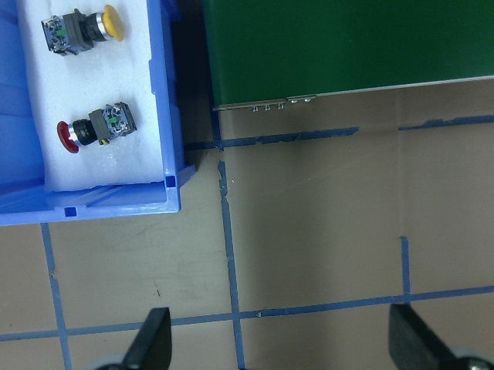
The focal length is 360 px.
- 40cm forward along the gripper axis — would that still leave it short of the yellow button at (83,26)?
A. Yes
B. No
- B. No
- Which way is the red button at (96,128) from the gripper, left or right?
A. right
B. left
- B. left
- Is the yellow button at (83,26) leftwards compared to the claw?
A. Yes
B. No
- A. Yes
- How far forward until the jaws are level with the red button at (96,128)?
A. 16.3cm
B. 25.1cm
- B. 25.1cm
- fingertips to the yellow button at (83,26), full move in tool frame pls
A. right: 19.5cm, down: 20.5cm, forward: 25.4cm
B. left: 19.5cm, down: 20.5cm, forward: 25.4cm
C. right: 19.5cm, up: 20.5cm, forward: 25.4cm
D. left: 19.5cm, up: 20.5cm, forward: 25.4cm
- D. left: 19.5cm, up: 20.5cm, forward: 25.4cm
